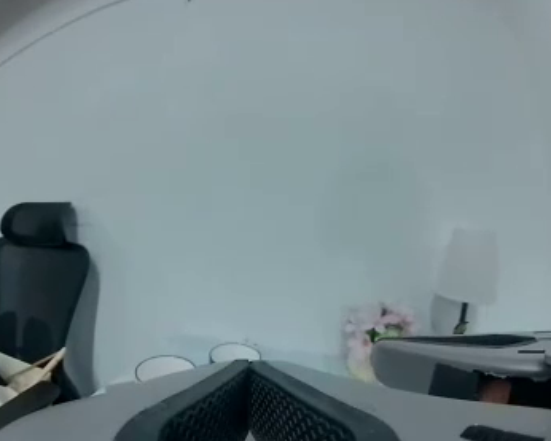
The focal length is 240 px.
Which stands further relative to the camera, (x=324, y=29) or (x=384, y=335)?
(x=324, y=29)

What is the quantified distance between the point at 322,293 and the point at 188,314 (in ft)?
1.269

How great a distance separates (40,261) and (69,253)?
0.128m

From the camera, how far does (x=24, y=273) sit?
21.95 inches

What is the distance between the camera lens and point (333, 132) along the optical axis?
25.82 inches

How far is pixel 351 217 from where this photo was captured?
0.634 metres

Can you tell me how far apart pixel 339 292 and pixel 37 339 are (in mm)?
965

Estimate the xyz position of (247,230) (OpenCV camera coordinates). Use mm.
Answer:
(-75, 25, 648)

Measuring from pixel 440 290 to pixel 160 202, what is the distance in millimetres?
812

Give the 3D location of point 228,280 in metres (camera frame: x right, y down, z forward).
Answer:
(-0.128, 0.167, 0.640)

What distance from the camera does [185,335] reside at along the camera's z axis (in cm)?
63.1

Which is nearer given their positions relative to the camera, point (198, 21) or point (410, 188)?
point (410, 188)

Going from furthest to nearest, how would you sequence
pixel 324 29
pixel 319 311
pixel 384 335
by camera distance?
pixel 324 29
pixel 319 311
pixel 384 335

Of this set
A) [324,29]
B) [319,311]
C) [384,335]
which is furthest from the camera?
[324,29]

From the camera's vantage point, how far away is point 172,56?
2.346ft

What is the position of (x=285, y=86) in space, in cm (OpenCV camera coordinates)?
(3.7, -39.5, 67.7)

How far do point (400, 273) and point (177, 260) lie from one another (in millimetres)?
624

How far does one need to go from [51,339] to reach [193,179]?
0.696 m

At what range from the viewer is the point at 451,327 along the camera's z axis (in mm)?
578

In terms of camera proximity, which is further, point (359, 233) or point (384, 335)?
point (359, 233)

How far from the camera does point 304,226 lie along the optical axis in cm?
63.9

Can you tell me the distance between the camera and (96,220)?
0.684m

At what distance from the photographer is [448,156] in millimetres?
630
